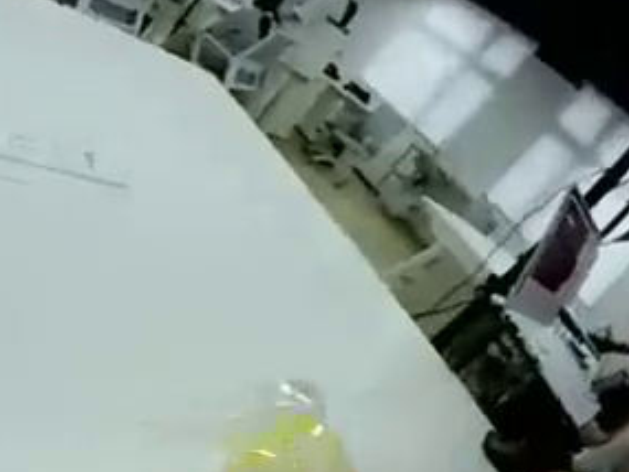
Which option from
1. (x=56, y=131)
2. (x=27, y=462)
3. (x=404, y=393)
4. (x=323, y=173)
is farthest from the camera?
(x=323, y=173)

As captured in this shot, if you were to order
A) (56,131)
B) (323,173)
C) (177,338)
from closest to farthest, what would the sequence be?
(177,338) → (56,131) → (323,173)

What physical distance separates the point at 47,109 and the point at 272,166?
1.442ft

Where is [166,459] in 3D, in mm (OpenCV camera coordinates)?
(-87, 129, 240)

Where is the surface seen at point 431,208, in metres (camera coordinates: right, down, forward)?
(0.547, -0.134, 2.147)

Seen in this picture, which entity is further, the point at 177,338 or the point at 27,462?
the point at 177,338

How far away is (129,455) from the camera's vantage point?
224 millimetres

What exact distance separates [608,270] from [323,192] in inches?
108.60

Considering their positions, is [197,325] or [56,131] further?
[56,131]

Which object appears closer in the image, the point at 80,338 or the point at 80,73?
the point at 80,338

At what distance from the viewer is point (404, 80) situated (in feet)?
16.846

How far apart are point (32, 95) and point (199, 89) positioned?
491mm

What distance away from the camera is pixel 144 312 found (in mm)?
326

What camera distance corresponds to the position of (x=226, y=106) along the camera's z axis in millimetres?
927

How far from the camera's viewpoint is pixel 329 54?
133.93 inches

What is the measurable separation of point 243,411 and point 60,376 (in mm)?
136

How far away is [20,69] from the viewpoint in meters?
0.459

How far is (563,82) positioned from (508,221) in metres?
1.669

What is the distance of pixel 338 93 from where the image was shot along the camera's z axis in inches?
181.65

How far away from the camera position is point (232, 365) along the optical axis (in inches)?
13.76

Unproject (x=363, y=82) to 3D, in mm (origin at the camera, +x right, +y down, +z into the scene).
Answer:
(574, -1846, 5385)

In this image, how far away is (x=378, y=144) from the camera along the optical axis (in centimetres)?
491.2

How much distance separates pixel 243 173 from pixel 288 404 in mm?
420
